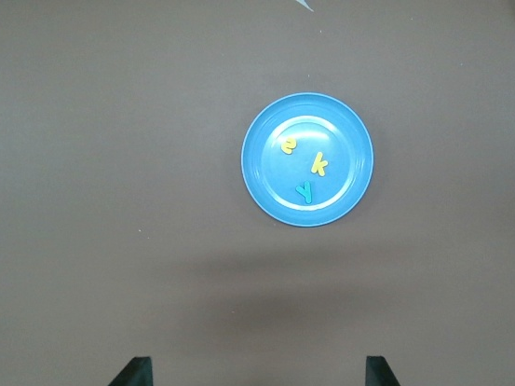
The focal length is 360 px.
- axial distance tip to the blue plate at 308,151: 40 cm
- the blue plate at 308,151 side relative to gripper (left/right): right
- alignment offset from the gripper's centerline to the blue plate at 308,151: 5 cm right; 14 cm up
